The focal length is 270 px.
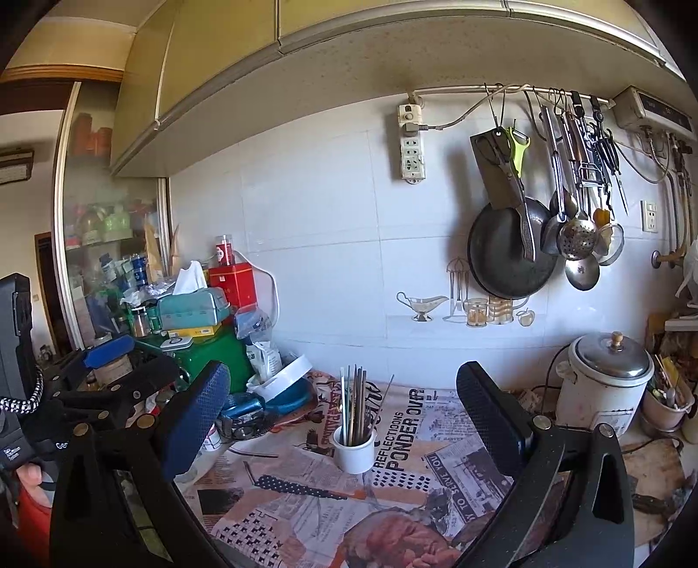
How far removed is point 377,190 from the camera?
64.6 centimetres

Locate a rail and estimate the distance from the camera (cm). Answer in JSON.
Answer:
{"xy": [458, 91], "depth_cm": 47.2}

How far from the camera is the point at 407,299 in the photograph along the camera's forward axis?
26.96 inches

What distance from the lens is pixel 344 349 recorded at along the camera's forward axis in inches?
30.98

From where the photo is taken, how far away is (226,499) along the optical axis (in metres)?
0.40

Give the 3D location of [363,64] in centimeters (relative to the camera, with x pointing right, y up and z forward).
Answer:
(4.5, 46.1, 41.4)

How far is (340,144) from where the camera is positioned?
653 millimetres

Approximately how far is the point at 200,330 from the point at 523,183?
0.95 meters

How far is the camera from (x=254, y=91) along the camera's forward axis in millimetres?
472

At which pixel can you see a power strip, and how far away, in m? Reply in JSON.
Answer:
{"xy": [411, 142], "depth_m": 0.551}

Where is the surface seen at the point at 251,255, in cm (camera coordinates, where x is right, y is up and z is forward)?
(-29.5, 10.9, 84.4)

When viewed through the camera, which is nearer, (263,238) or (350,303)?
(350,303)

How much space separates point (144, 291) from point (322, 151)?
75.3 centimetres

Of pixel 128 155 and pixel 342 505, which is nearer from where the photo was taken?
pixel 342 505

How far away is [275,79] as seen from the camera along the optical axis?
1.424 feet

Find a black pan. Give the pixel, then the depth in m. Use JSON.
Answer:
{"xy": [508, 254], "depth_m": 0.492}

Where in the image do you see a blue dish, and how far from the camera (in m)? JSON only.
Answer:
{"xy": [288, 400], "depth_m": 0.709}

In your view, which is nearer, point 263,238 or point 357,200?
point 357,200

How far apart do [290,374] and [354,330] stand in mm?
219

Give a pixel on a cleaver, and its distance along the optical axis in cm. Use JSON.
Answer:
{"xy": [497, 175], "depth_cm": 46.0}

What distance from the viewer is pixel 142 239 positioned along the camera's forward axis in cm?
91.3

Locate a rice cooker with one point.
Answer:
(604, 382)

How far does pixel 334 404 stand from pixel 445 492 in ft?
1.44
